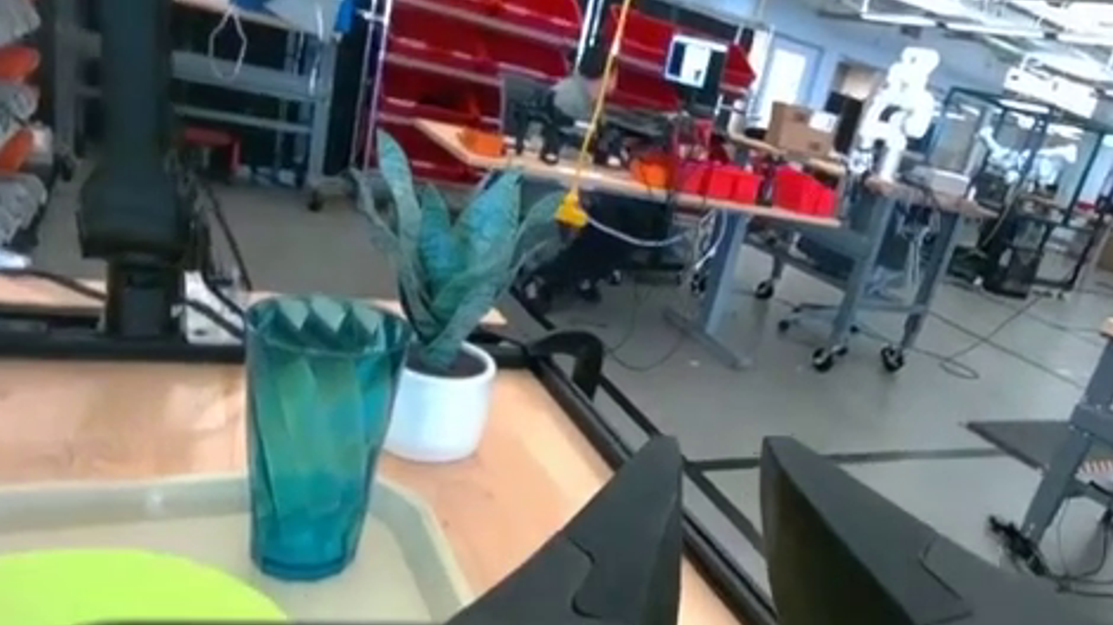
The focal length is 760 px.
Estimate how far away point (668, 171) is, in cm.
299.5
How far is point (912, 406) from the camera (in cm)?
349.5
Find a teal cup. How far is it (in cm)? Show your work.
Position in the image: (320, 481)
Opposite edges: (327, 297), (327, 576)
Apparent size = 576 - 297 = 279 px
Physical size: about 16.4 cm
Distance from the camera = focal length * physical size / apparent size = 760 * 16.4 / 279 = 44.7 cm
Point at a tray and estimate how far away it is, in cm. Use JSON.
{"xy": [178, 517], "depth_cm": 46.6}
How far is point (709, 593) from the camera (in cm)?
52.5
